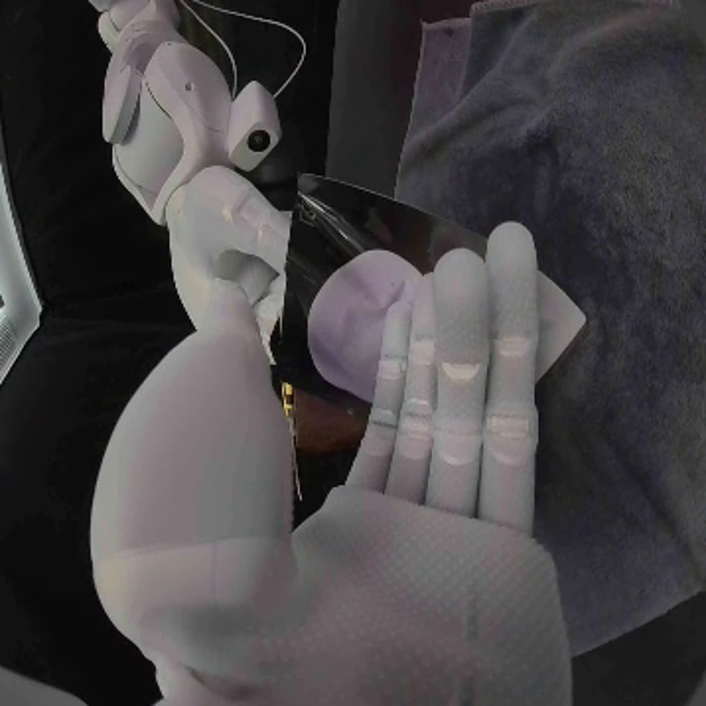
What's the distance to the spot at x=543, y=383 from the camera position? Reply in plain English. About 0.118 metres from the camera.
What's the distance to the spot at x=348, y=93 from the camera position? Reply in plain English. About 0.399 metres from the camera.
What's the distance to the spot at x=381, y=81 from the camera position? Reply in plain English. About 0.273 metres from the camera.
